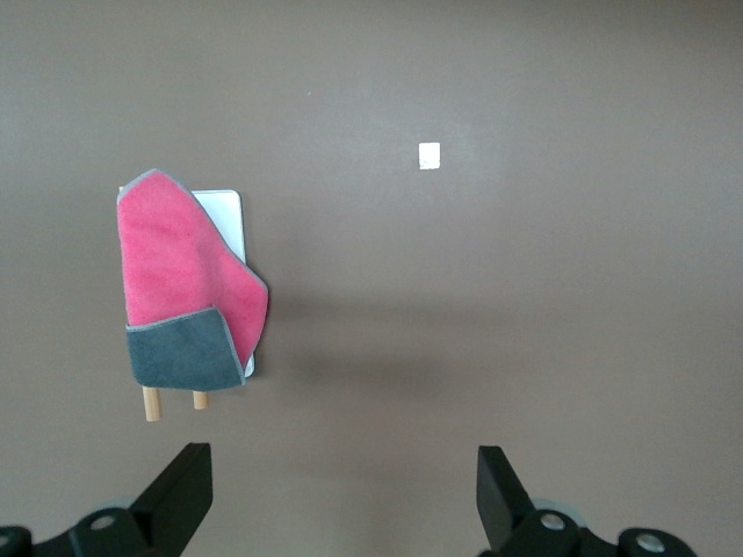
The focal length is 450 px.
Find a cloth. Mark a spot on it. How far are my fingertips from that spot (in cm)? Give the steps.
Where the fingertips would meet: pixel (346, 453), depth ~ 16.4 cm
Cloth: pixel (180, 260), depth ~ 46.2 cm
Ahead = object depth - fingertip depth = 46.2 - 16.4 = 29.8 cm
Right of the fingertips ~ -19.0 cm
Down from the fingertips ~ -8.6 cm
Straight-line distance = sqrt(ahead**2 + right**2 + down**2) = sqrt(29.8**2 + (-19.0)**2 + (-8.6)**2) = 36.4 cm
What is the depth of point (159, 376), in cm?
46.2
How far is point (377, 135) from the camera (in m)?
0.54
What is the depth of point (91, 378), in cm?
60.2
